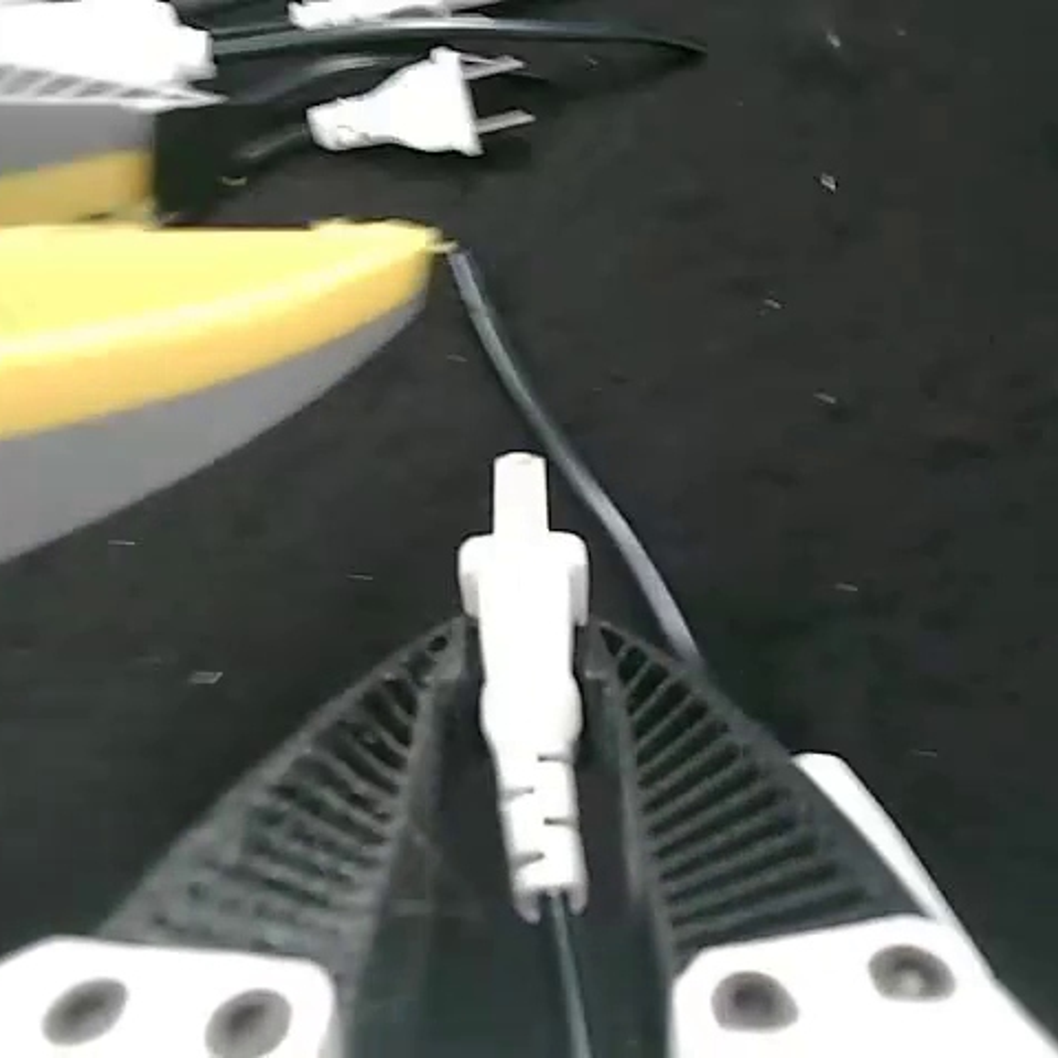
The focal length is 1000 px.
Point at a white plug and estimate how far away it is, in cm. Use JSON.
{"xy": [417, 109], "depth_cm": 24.2}
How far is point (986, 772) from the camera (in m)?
0.20
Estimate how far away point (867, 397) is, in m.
0.23
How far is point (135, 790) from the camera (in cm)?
19.6
